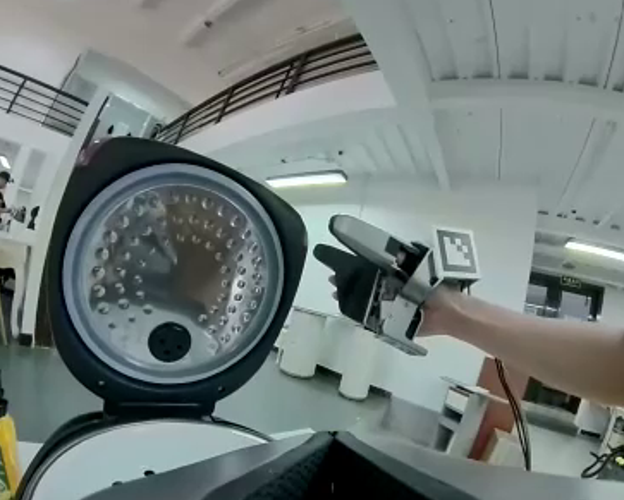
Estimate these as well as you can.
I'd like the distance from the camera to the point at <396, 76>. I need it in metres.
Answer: Estimated at 1.560 metres.
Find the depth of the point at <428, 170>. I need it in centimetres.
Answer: 286.7 centimetres, roughly.
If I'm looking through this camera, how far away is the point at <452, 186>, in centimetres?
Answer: Roughly 270.9 centimetres from the viewpoint.
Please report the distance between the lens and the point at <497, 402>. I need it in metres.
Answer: About 1.692 metres from the camera.
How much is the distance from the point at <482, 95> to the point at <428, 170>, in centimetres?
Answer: Best guess: 137.0 centimetres.
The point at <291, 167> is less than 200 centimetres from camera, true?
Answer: no
